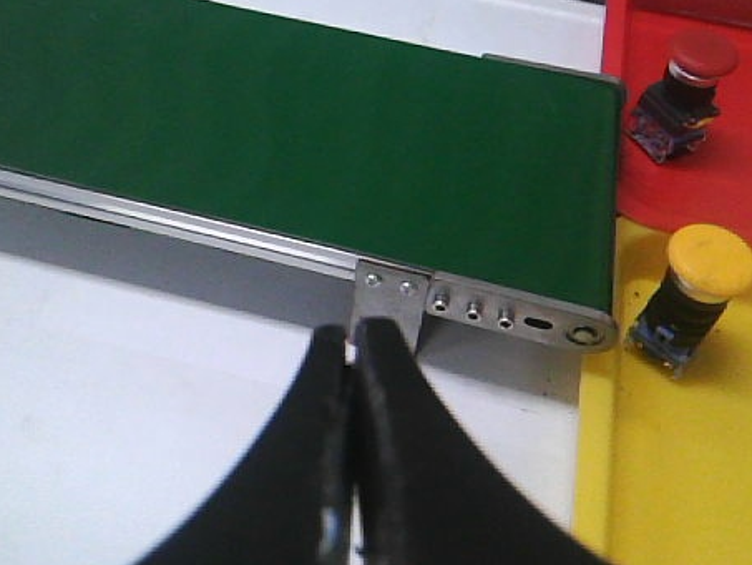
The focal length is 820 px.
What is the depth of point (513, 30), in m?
0.577
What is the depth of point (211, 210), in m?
0.369
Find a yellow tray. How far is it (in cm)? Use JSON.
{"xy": [737, 472], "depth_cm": 36.8}
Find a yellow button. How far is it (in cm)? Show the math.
Position in the image: (714, 265)
Endpoints: (688, 226), (734, 295)
Apparent size = sqrt((734 - 688)**2 + (295 - 226)**2) = 83 px
Actual size ~ 3.6 cm
Depth = focal length * actual size / apparent size = 820 * 3.6 / 83 = 35.6 cm
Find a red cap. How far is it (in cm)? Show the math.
Position in the image: (704, 54)
Endpoints: (671, 54), (737, 54)
Apparent size = 737 - 671 = 66 px
Actual size ~ 3.5 cm
Depth = focal length * actual size / apparent size = 820 * 3.5 / 66 = 43.5 cm
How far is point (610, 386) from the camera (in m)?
0.366
